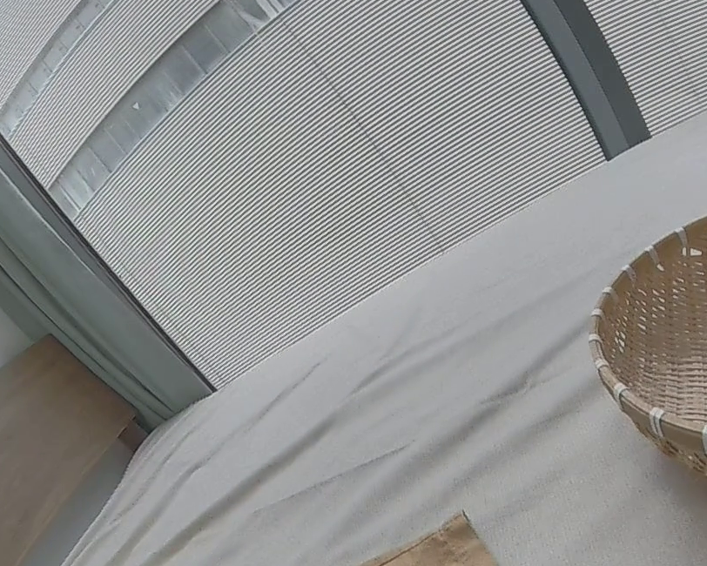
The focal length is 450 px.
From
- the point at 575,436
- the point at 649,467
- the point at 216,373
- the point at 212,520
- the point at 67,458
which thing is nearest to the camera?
the point at 649,467

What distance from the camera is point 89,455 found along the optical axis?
1111 mm

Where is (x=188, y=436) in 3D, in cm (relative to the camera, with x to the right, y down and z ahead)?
(-41.3, 36.1, 102.9)

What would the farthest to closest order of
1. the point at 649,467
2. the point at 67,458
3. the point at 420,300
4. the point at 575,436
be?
the point at 67,458 → the point at 420,300 → the point at 575,436 → the point at 649,467

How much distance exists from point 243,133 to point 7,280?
0.830m

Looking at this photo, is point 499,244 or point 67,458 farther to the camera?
point 67,458

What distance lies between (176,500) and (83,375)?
78.5 cm

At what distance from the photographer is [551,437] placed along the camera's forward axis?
337 mm

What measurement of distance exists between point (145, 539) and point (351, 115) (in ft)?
3.422

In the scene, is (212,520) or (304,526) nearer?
(304,526)

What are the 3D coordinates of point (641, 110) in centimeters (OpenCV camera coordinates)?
(65.4, -44.2, 97.1)

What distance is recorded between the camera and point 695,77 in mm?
931

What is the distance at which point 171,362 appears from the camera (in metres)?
1.306

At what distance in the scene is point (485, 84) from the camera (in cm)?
109.8

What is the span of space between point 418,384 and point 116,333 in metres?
1.042

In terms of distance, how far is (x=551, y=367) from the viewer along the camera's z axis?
42.1 cm

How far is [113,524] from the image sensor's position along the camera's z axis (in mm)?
816

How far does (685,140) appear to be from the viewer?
2.554ft

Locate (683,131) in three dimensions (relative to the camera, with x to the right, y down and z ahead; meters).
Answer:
(0.665, -0.356, 0.834)

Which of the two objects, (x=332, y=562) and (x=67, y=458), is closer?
(x=332, y=562)

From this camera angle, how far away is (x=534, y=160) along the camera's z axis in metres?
1.125

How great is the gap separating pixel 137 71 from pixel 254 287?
68.5cm

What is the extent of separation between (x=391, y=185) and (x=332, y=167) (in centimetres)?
15.5
